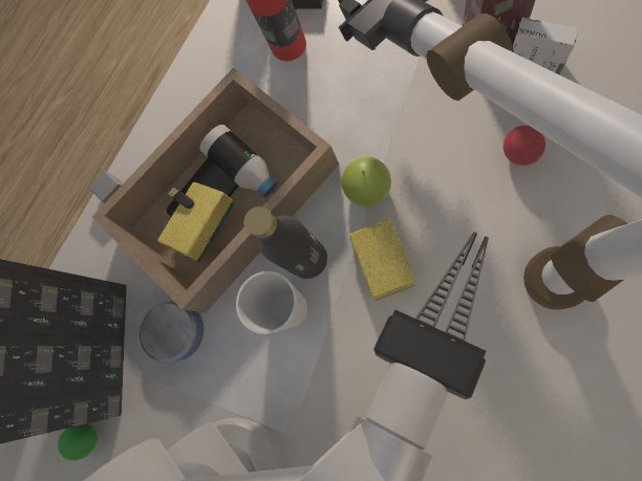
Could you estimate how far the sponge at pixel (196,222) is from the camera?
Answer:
71.0 cm
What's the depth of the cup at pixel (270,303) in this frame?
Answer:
71.2 cm
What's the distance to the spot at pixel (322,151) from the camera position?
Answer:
68.2 cm
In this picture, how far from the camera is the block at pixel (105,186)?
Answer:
78.1 cm
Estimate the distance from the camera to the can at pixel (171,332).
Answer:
71.2 cm
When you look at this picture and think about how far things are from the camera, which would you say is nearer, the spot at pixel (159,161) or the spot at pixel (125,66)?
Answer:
the spot at pixel (159,161)
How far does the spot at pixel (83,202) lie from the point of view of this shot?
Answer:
175.7 cm
